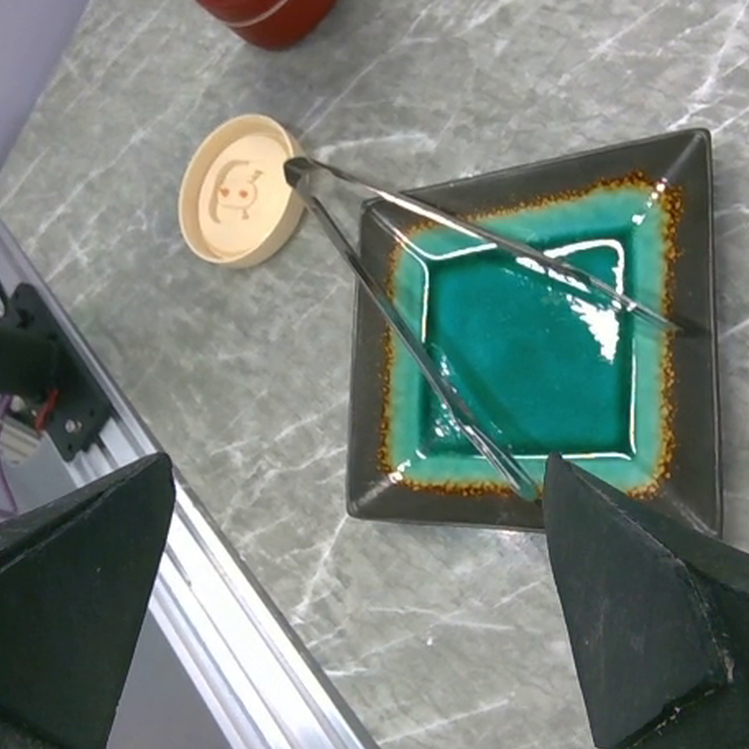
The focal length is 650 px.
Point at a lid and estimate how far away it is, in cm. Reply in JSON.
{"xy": [238, 209], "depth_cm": 50.5}
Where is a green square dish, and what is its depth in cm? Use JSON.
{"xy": [570, 376], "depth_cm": 35.3}
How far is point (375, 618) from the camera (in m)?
0.407
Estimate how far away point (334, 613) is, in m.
0.423
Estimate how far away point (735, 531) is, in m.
0.314
